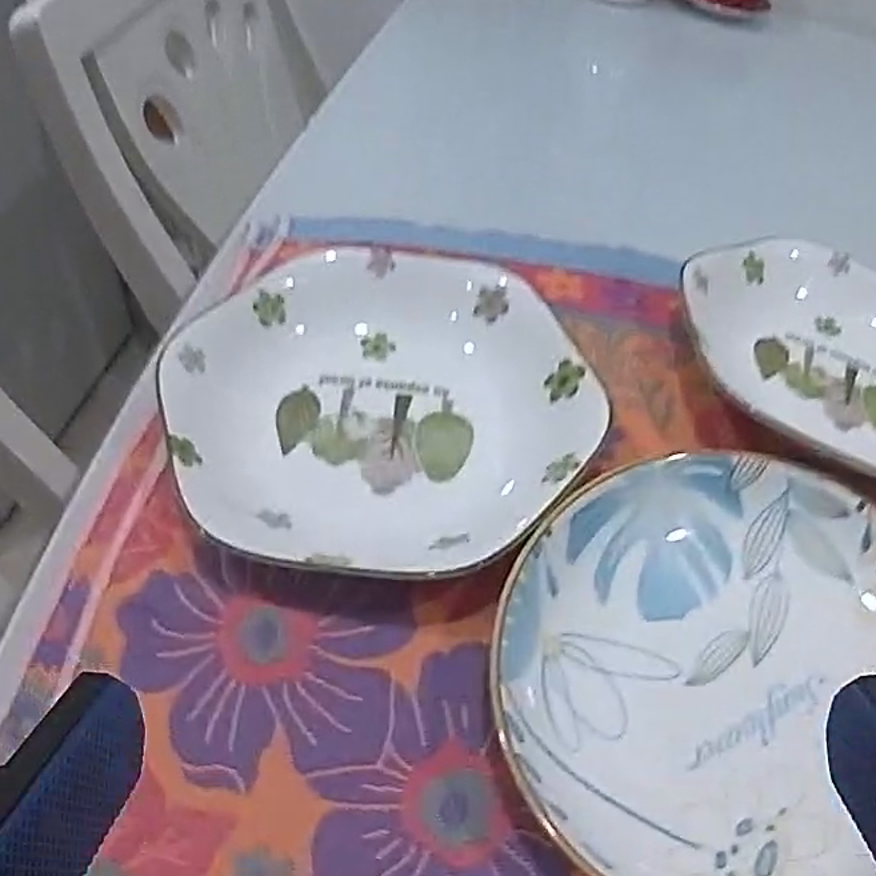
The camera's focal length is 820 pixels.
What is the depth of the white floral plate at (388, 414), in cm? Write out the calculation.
Real size ≈ 19.3 cm
Opposite edges: (159, 387), (604, 437)
Size in the image = √((604 − 159)² + (437 − 387)²) = 448 px
Depth = focal length × real size / size in the image = 820 × 19.3 / 448 = 35.3 cm
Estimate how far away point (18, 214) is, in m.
1.000
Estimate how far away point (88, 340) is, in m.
1.256
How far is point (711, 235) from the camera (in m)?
0.499
